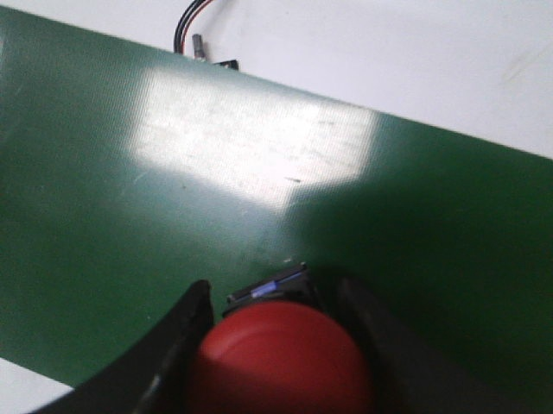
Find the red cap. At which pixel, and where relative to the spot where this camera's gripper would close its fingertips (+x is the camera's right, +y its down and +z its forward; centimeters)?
(281, 362), offset (-0.2, -0.1, -3.6)

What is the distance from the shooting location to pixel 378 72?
0.786 feet

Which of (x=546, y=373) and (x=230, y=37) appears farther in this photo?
(x=230, y=37)

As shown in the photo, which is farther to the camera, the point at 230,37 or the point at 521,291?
the point at 230,37

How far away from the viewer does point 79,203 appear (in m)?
0.18

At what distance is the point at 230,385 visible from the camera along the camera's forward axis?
80 millimetres

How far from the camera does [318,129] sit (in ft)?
0.56

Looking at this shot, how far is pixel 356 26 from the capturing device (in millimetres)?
243

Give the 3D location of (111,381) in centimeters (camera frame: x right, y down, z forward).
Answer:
(-2.6, 3.0, 6.9)

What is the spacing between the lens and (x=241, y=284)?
0.576 feet

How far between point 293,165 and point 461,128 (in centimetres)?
11.4

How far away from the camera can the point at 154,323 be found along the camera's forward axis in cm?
18.0

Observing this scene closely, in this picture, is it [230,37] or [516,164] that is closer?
[516,164]

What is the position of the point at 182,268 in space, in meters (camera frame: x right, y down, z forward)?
(-0.038, 0.030, 0.179)

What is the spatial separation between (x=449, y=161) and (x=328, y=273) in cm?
6.4

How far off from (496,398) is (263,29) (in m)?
0.23

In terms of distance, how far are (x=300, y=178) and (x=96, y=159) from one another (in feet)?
0.29

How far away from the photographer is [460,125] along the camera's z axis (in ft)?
0.76
